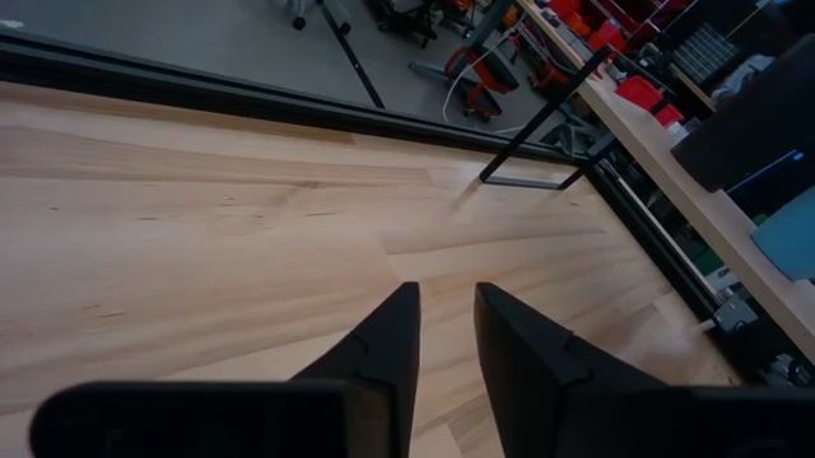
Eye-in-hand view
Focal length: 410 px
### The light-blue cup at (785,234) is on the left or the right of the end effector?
right

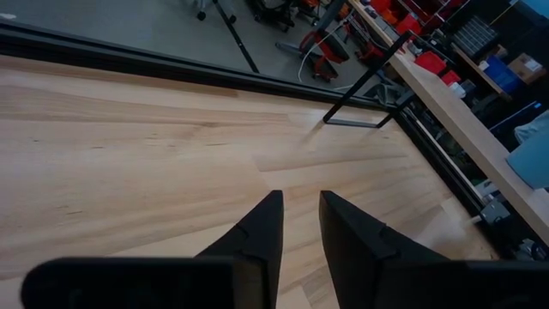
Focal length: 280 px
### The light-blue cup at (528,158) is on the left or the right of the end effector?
right

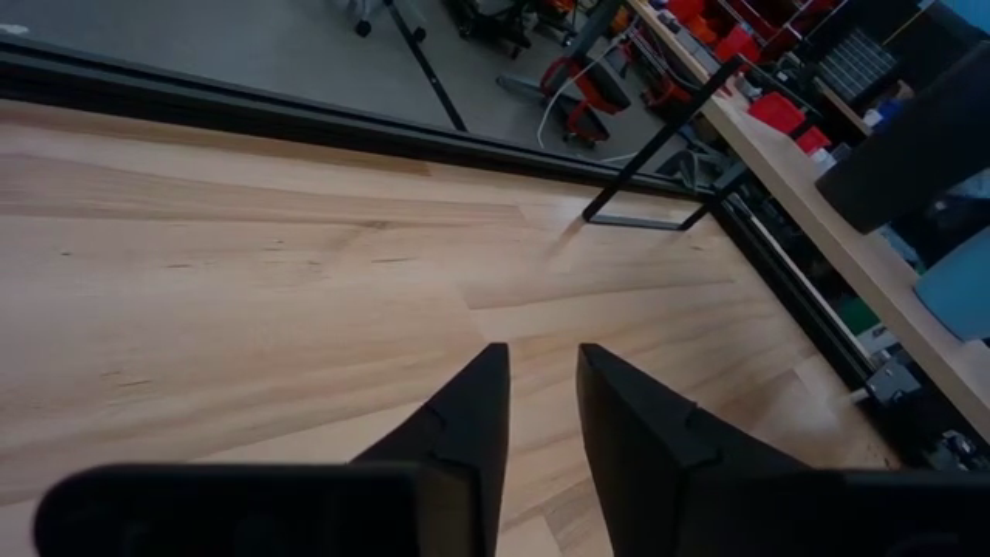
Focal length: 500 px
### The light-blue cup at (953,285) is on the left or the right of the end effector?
right

